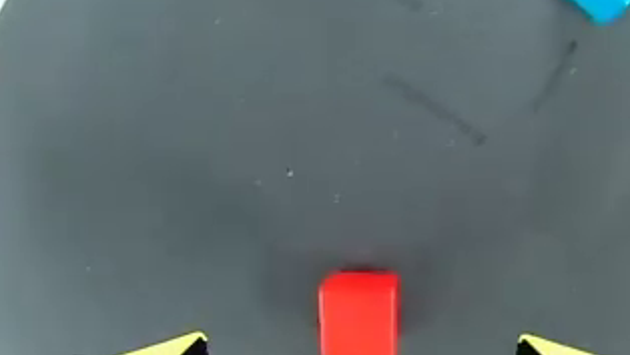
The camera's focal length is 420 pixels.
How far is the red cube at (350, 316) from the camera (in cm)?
16.3
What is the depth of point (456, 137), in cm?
18.1
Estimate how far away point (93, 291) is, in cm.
20.2
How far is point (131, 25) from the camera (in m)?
0.197
